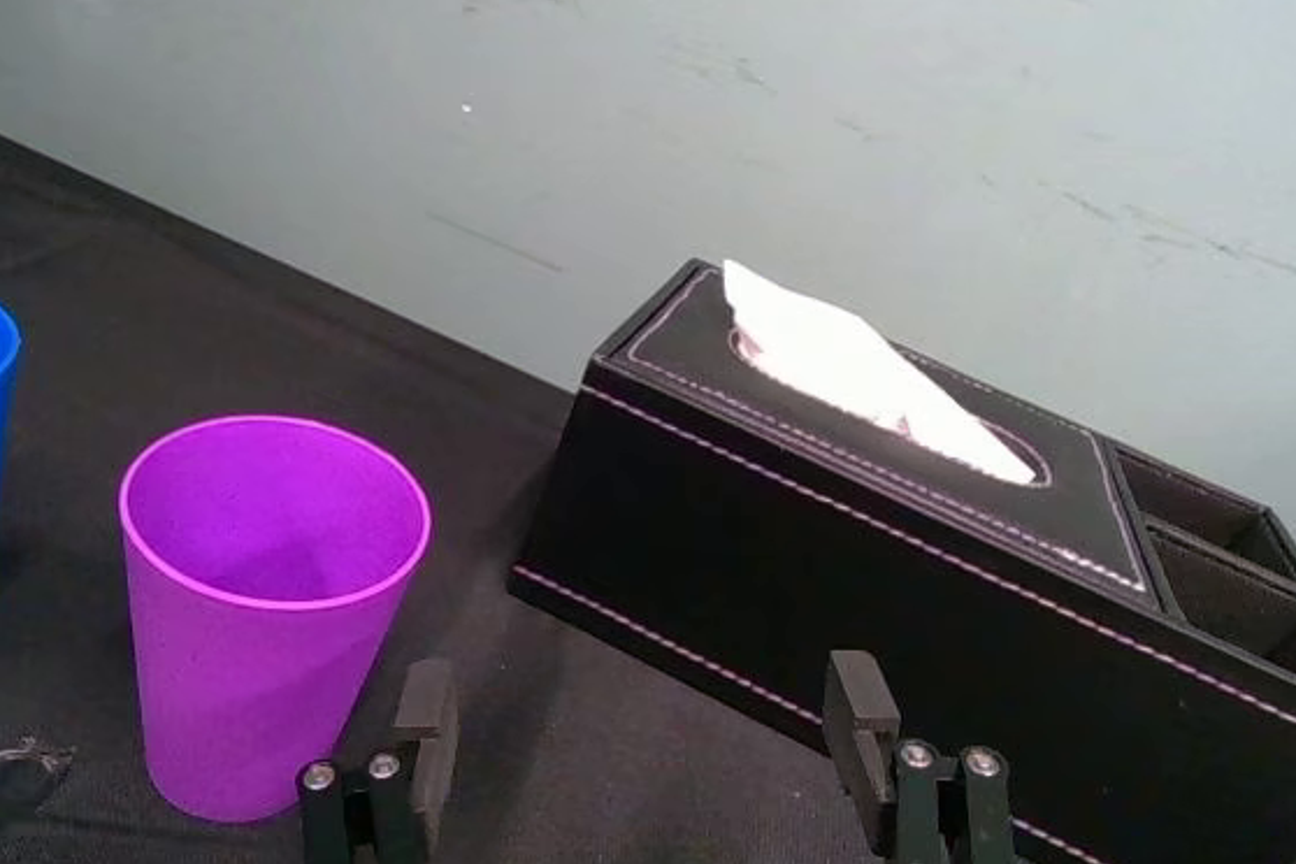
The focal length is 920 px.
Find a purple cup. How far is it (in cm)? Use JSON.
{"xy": [277, 530], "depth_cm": 23.3}
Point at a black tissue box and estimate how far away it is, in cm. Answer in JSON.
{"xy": [1102, 621], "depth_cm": 24.6}
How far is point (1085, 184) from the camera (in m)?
0.563
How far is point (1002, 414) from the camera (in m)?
0.332
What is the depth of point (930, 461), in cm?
28.2
